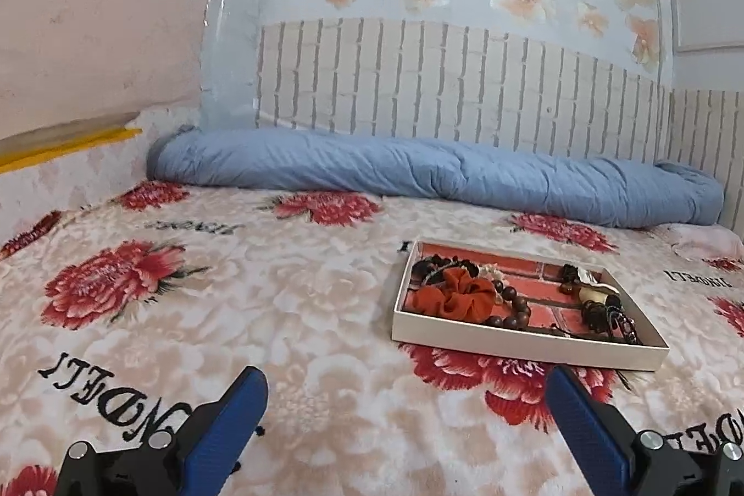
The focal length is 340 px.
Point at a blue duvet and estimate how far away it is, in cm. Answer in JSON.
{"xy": [610, 192], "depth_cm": 86.5}
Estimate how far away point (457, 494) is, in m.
0.191
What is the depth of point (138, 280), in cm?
37.0
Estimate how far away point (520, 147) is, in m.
1.244
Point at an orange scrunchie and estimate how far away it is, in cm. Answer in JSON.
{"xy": [464, 297], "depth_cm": 33.6}
